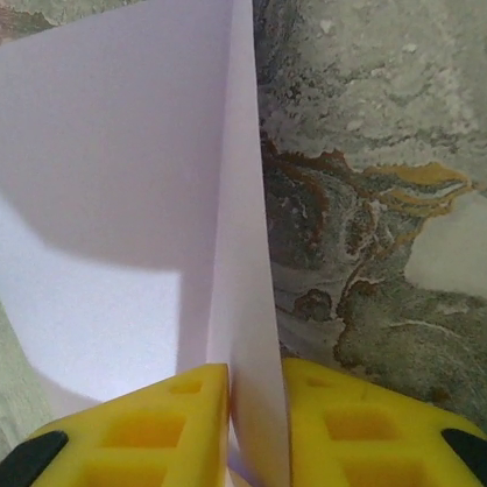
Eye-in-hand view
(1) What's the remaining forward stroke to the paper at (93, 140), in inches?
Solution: 1 in
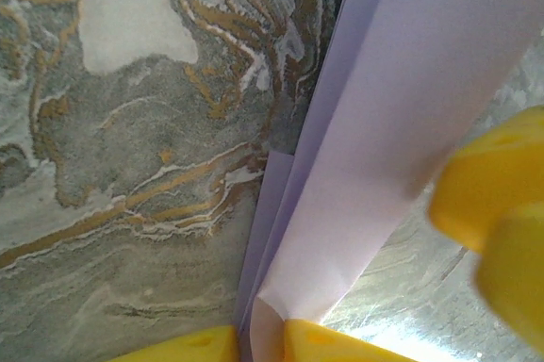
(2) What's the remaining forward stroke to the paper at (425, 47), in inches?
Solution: 1 in
